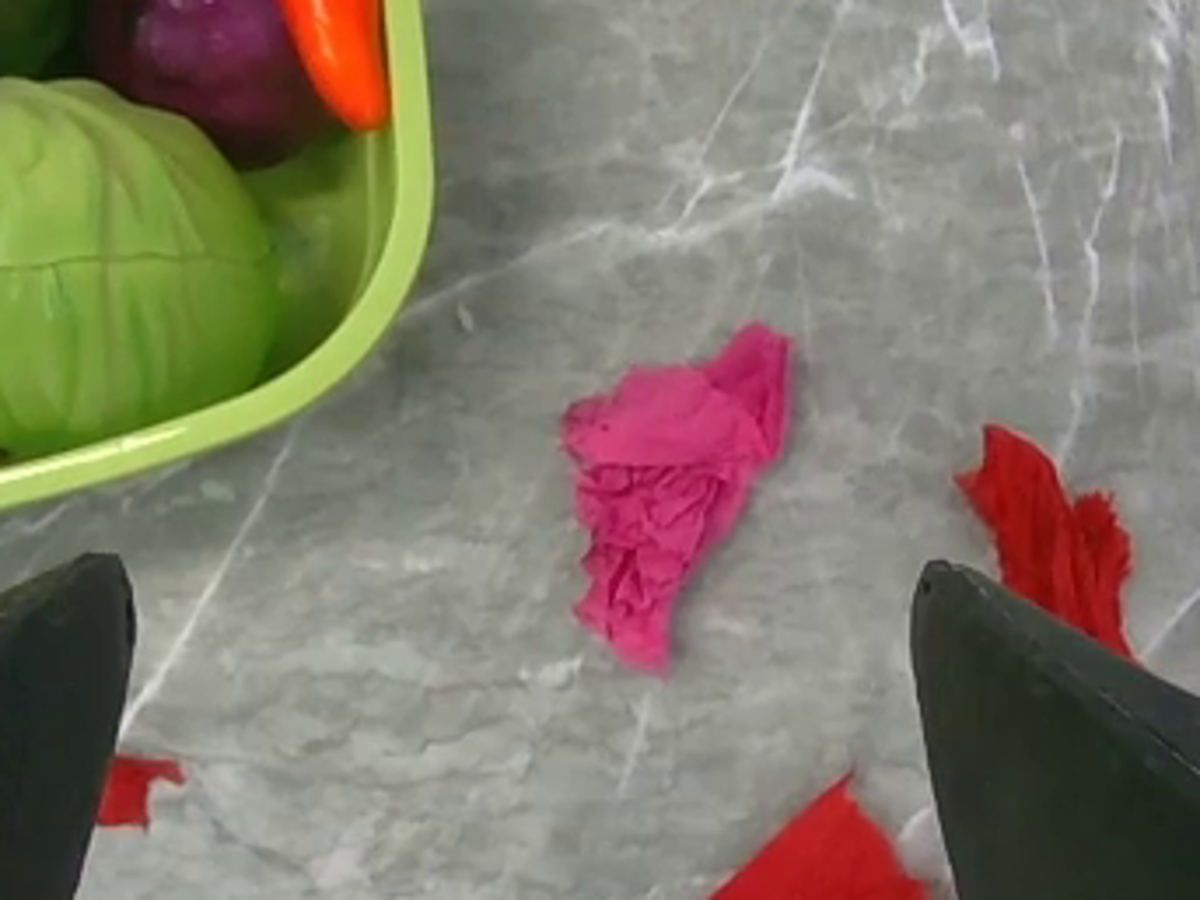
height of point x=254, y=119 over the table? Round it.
0.05 m
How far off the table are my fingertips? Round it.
0.23 m
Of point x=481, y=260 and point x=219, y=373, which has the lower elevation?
point x=481, y=260
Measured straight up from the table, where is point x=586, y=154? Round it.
0.00 m
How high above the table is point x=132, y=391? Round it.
0.08 m
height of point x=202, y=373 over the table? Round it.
0.07 m
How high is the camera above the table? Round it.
0.38 m
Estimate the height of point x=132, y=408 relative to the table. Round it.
0.08 m
